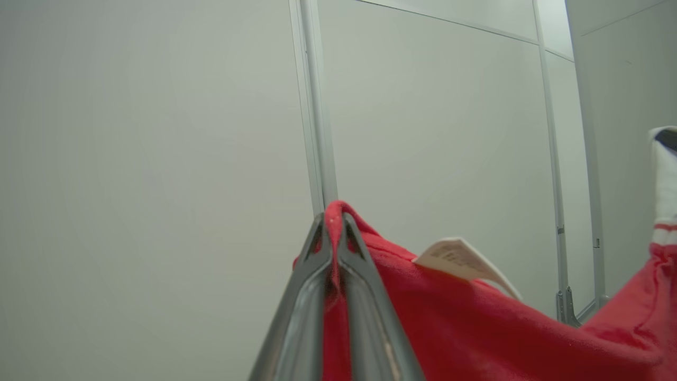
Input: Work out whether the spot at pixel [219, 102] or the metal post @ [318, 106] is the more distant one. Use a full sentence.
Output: Of the pair the spot at pixel [219, 102] and the metal post @ [318, 106], the one farther out is the metal post @ [318, 106].
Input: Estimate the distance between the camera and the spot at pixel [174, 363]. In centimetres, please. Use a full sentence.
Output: In this image, the depth of the spot at pixel [174, 363] is roughly 48 centimetres.
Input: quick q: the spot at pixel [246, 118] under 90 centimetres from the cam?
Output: Yes
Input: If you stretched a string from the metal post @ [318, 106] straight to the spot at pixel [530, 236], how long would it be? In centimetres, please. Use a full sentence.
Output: The metal post @ [318, 106] and the spot at pixel [530, 236] are 94 centimetres apart.
